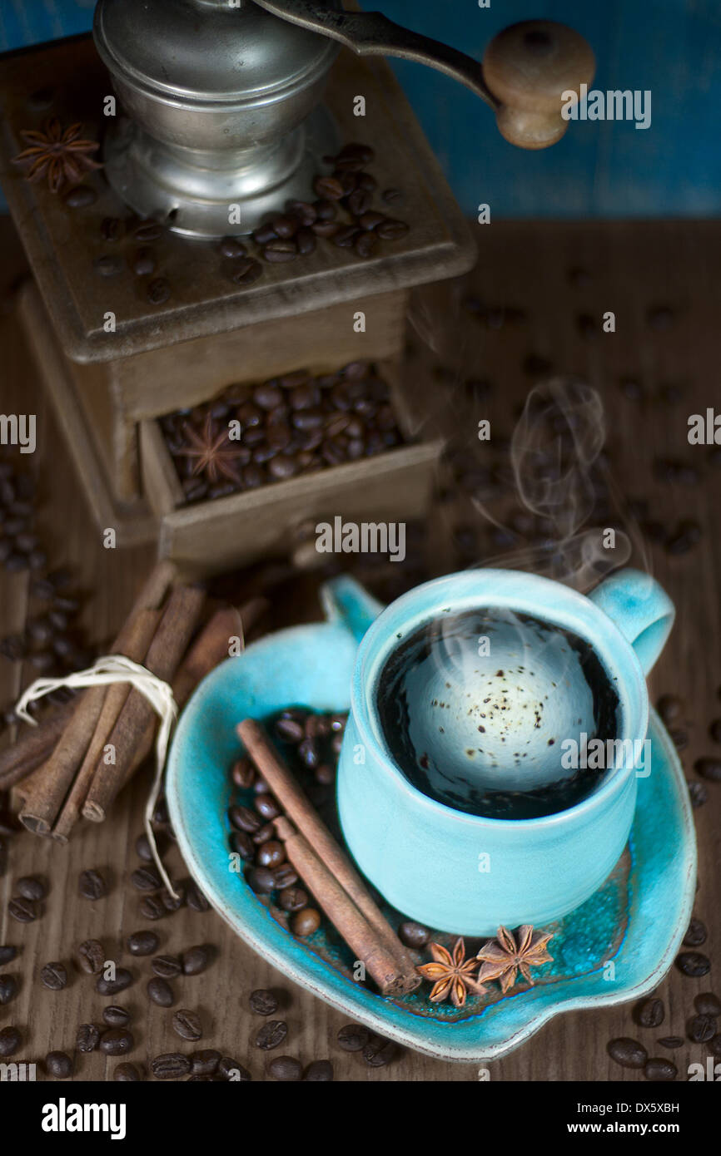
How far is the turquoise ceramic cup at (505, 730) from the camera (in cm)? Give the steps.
Opposite edges: (491, 569), (491, 937)
Real span: about 10.4 cm
Apparent span = 937 - 569 = 368 px
Focal length: about 2020 px
Depth = focal length * real span / apparent span = 2020 * 10.4 / 368 = 57.1 cm
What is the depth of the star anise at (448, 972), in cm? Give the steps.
Opposite edges: (432, 941), (457, 1007)
Real span: about 2.0 cm
Apparent span = sqrt((457 - 432)^2 + (1007 - 941)^2) = 71 px
Depth = focal length * real span / apparent span = 2020 * 2.0 / 71 = 56.9 cm
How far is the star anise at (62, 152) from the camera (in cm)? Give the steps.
Opposite edges: (14, 162), (100, 162)
Real span: about 2.8 cm
Apparent span = 100 - 14 = 86 px
Depth = focal length * real span / apparent span = 2020 * 2.8 / 86 = 65.8 cm
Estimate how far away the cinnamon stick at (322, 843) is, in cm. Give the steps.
Opposite edges: (237, 729), (407, 993)
Real span: about 9.5 cm
Apparent span = sqrt((407 - 237)^2 + (993 - 729)^2) = 314 px
Depth = focal length * real span / apparent span = 2020 * 9.5 / 314 = 61.1 cm
